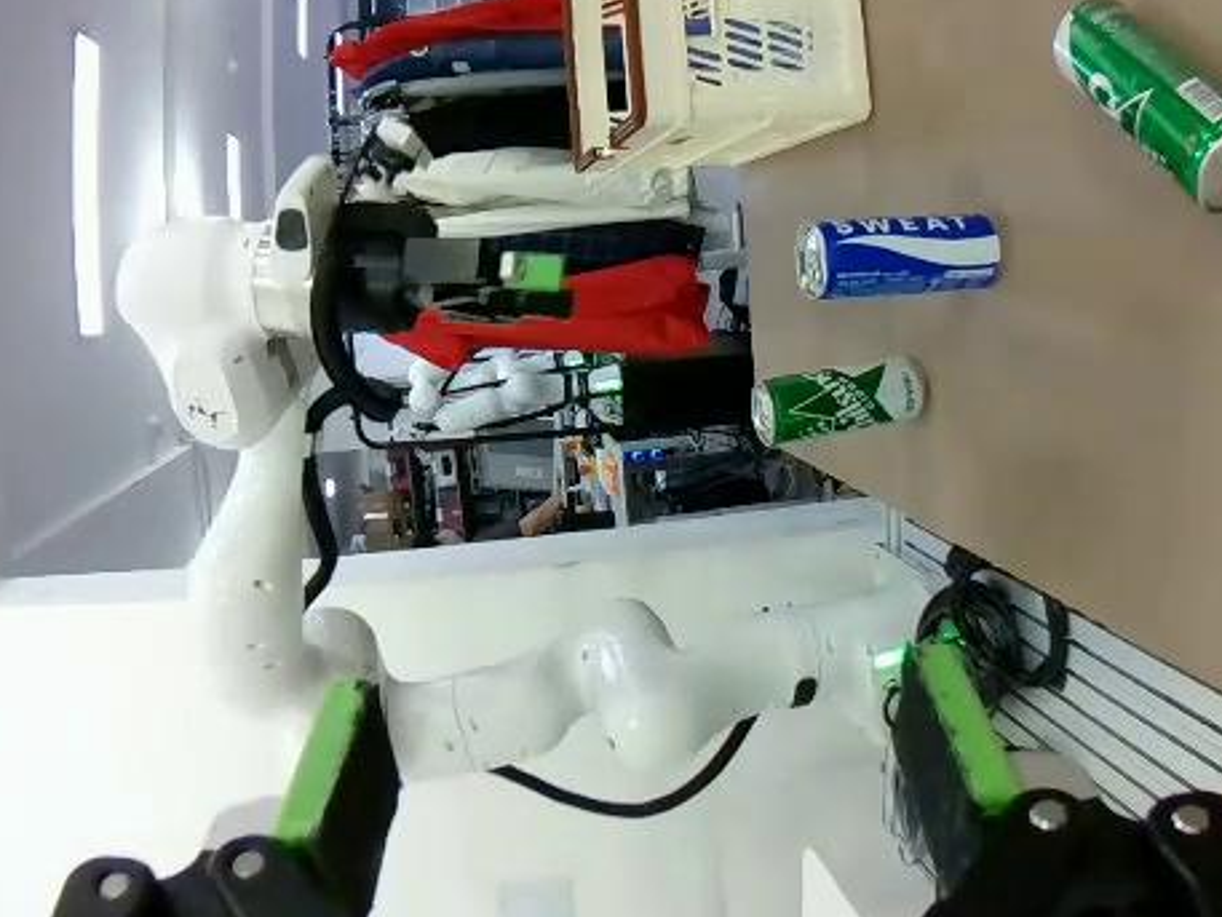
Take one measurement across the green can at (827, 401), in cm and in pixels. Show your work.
True size ≈ 14.0 cm
Opposite edges: (752, 414), (923, 385)
Apparent size = sqrt((923 - 752)^2 + (414 - 385)^2) = 173 px
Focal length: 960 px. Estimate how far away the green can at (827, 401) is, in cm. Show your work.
Depth = focal length * true size / apparent size = 960 * 14.0 / 173 = 77.7 cm
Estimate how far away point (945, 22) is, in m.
0.645
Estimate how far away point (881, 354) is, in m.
0.831
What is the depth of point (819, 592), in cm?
217.7
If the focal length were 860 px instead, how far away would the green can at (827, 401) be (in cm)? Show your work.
Depth = focal length * true size / apparent size = 860 * 14.0 / 173 = 69.6 cm
